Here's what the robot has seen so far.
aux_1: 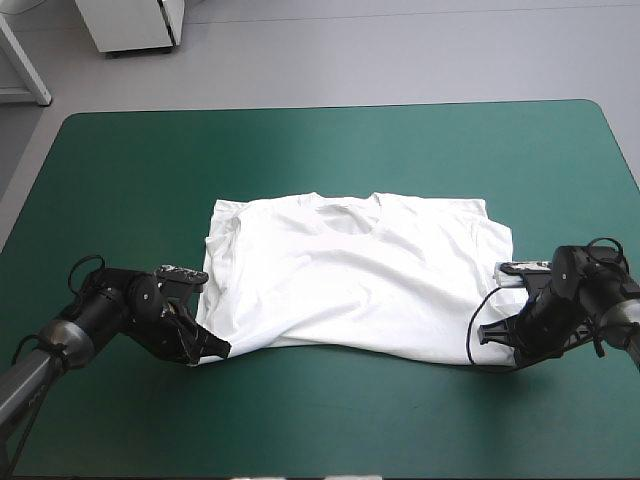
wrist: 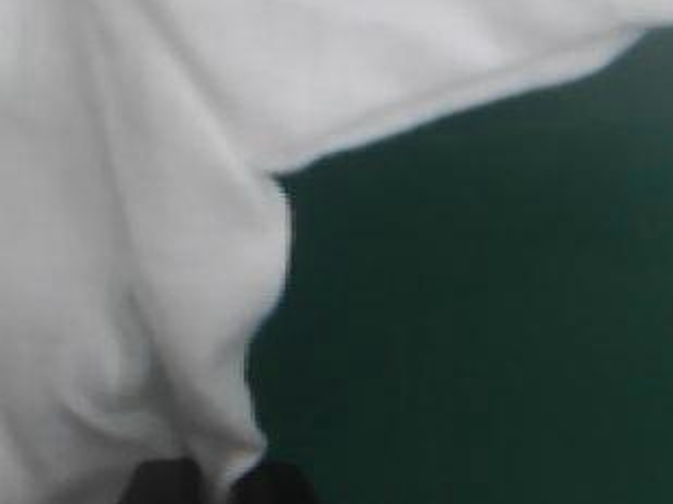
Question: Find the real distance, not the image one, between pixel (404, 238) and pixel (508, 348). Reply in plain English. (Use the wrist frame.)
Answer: About 0.021 m.

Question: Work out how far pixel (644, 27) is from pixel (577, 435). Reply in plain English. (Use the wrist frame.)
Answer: Somewhere around 0.055 m.

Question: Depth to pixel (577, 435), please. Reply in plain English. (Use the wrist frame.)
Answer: Roughly 0.148 m from the viewpoint.

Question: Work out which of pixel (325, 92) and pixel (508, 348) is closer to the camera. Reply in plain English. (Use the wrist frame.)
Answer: That would be pixel (325, 92).

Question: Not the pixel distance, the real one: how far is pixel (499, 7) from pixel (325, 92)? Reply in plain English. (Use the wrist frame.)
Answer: Roughly 0.021 m in a straight line.

